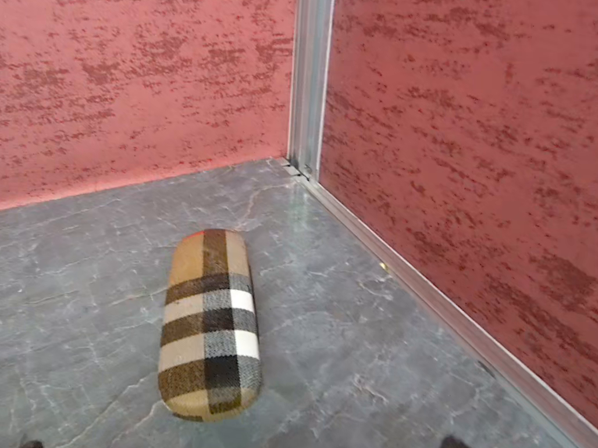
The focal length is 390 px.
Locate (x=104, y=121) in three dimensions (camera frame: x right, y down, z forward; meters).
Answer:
(-0.223, -0.109, 0.423)

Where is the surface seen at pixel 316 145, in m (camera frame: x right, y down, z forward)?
(0.018, -0.095, 0.530)

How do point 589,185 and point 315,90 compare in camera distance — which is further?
point 315,90

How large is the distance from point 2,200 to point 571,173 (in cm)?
52.2

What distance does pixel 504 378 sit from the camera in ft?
0.896

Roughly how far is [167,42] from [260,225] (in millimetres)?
216

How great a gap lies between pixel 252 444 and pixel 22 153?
381mm

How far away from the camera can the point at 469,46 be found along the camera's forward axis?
32.3cm

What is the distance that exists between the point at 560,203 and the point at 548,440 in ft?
0.450

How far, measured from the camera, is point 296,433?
222mm

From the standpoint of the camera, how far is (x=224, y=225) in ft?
1.282

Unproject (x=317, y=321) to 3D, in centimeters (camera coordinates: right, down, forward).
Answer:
(1.2, 6.8, 29.6)

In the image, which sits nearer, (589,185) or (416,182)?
(589,185)

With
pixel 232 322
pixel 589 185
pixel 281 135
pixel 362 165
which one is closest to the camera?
pixel 232 322

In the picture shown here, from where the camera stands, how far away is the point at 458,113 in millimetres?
342

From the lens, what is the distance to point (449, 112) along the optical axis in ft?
1.150

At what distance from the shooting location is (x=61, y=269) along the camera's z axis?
317 millimetres

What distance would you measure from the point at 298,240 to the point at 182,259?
12.3cm

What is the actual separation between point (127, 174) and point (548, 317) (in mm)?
434

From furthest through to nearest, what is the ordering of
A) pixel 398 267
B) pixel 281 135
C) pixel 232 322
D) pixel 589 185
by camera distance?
pixel 281 135 > pixel 398 267 > pixel 589 185 > pixel 232 322

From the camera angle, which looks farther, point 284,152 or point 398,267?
point 284,152

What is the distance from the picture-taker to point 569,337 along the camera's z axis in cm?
29.8

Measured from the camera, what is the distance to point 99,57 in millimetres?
393
